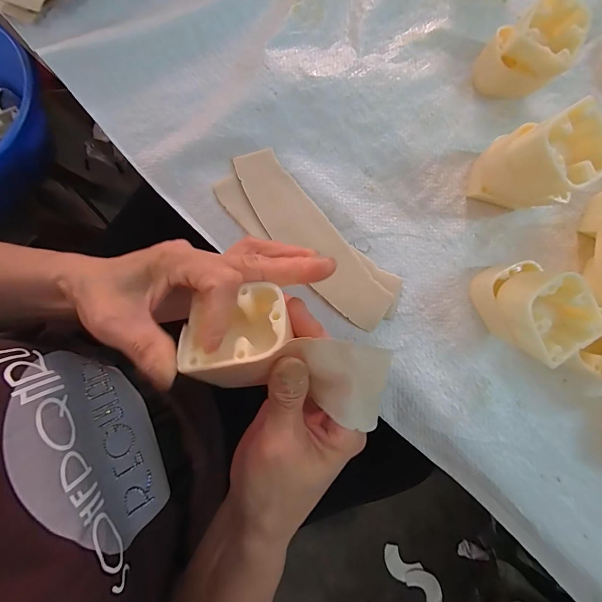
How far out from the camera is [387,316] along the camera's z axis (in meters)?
0.291

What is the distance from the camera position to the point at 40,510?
0.650 ft

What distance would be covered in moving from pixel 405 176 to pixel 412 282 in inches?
3.80

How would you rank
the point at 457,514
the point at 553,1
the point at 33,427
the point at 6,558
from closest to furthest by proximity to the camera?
1. the point at 6,558
2. the point at 33,427
3. the point at 553,1
4. the point at 457,514

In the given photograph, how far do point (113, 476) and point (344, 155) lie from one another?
304 mm

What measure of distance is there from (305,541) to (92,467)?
37.33 inches

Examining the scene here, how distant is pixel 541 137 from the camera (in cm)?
20.6

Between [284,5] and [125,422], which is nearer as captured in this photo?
[125,422]

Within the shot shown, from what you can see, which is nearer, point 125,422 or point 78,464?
point 78,464

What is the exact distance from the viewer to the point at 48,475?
0.682ft

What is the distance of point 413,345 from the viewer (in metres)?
0.291

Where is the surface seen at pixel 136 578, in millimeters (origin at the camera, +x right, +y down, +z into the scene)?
(-99, 166, 237)

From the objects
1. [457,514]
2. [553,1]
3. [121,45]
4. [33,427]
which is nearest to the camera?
[33,427]

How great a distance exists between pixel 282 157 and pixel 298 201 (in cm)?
4.5

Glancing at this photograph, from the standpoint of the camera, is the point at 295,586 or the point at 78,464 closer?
the point at 78,464

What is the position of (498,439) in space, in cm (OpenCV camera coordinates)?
(15.8, 10.7, 28.4)

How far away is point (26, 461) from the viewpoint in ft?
0.665

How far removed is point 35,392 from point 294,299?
6.38 inches

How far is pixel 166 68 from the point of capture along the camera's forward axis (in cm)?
30.9

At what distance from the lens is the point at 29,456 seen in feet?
0.671

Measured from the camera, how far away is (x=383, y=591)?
96.6 centimetres

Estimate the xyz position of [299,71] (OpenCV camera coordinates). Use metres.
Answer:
(0.000, -0.208, 0.291)

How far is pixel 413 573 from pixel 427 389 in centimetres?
93.3
